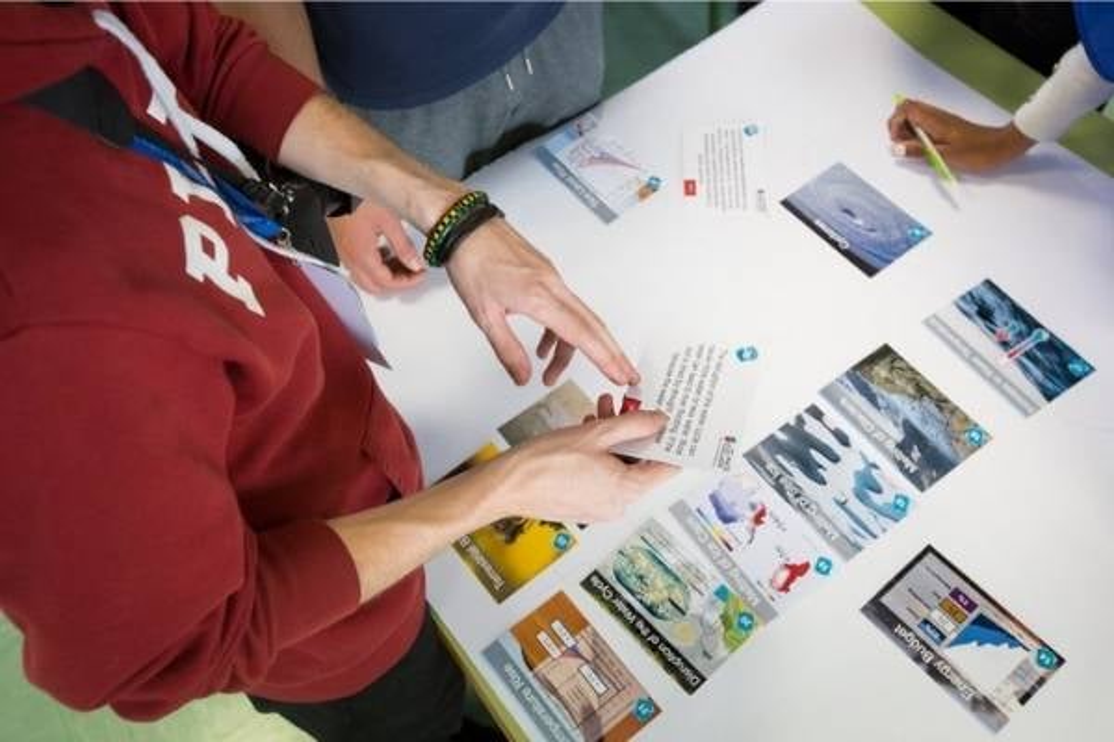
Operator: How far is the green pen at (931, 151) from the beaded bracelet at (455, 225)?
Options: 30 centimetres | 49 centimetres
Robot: 49 centimetres
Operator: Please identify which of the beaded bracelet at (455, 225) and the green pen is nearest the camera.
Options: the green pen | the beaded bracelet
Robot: the beaded bracelet
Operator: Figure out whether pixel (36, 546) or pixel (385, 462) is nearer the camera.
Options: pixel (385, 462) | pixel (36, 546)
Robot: pixel (36, 546)
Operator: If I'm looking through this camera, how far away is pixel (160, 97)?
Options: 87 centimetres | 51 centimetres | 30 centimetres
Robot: 87 centimetres
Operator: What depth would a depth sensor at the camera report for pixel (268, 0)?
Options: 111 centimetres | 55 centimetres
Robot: 111 centimetres
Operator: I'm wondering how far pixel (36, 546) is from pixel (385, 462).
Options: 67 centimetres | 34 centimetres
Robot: 34 centimetres
